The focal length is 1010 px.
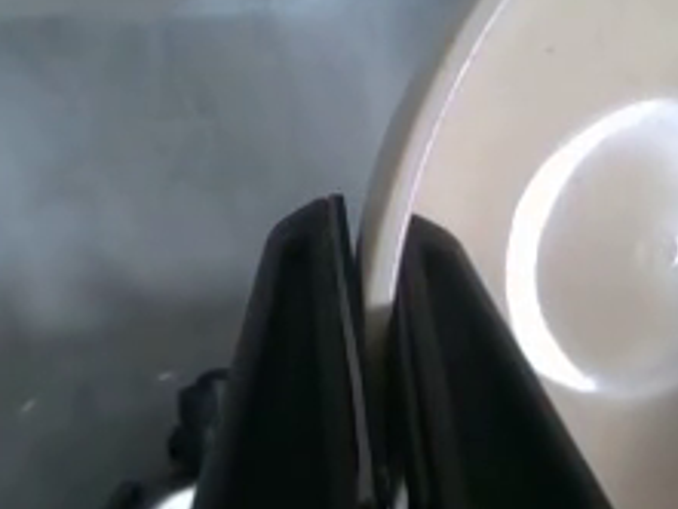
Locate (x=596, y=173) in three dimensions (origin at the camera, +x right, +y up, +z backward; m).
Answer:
(0.041, 0.013, -0.163)

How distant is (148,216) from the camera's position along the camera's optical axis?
2.546 ft

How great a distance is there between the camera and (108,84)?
77.3cm

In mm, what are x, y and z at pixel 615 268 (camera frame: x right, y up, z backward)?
(45, -2, -167)

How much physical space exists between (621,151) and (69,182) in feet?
2.105

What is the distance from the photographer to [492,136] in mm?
146

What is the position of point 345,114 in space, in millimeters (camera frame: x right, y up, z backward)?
(4, 118, -855)

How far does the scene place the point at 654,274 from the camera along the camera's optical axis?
0.169 meters

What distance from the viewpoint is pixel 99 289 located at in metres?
0.754

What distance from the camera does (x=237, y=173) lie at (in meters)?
0.811

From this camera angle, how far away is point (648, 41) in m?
0.152

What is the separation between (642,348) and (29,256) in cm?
62.9

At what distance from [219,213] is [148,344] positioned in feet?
0.393

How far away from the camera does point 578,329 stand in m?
0.167

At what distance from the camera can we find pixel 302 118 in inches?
33.02
